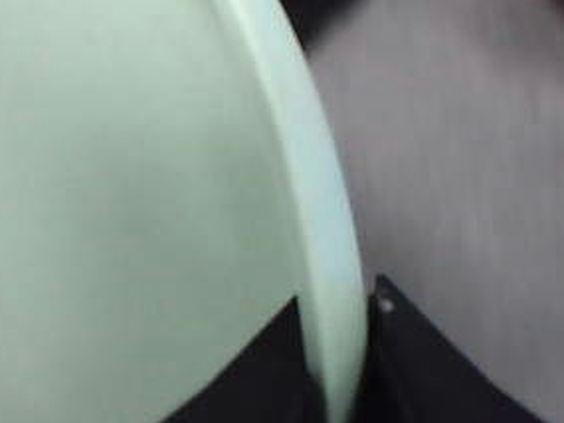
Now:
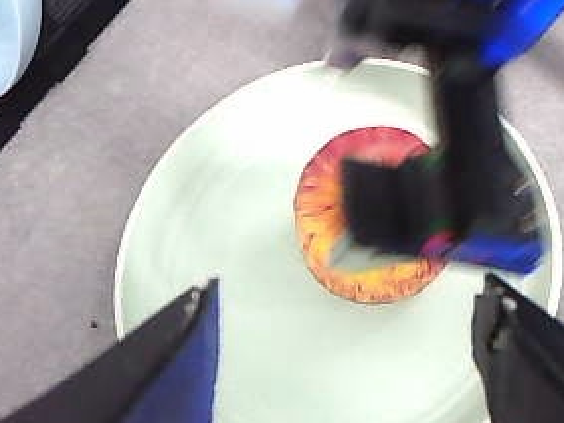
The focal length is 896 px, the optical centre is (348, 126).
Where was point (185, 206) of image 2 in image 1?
hidden
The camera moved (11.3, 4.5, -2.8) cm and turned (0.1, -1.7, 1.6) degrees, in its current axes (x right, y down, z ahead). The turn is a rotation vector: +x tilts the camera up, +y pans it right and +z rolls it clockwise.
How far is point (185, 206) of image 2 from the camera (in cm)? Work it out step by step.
Same point in image 1: hidden, so can't triangulate
Depth ≈ 43.4 cm
